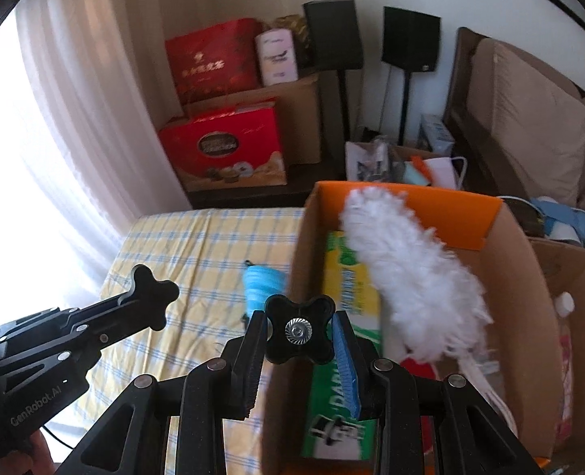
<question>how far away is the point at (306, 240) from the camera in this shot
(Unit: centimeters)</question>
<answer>23.9 cm</answer>
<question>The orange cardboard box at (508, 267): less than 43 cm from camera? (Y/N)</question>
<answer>Y</answer>
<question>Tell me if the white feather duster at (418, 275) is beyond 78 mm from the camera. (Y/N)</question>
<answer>Y</answer>
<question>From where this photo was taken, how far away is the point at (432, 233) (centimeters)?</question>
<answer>21.3 cm</answer>
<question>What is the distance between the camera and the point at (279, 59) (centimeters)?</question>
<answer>54.3 cm</answer>
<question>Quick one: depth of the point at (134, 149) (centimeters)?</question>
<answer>45.2 cm</answer>
